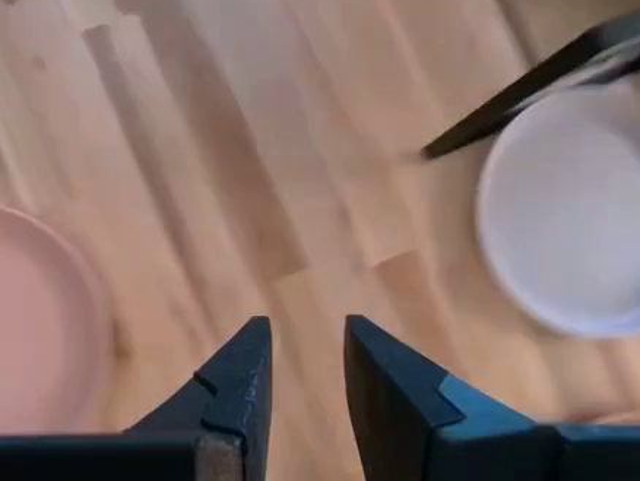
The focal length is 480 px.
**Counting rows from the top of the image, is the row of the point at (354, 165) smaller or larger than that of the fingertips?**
Smaller

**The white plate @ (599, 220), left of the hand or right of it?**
Right

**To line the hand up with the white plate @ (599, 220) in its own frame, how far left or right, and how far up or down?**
Right: 25 cm / down: 5 cm

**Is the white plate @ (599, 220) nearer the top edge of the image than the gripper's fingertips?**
Yes

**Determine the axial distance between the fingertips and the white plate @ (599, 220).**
About 26 cm

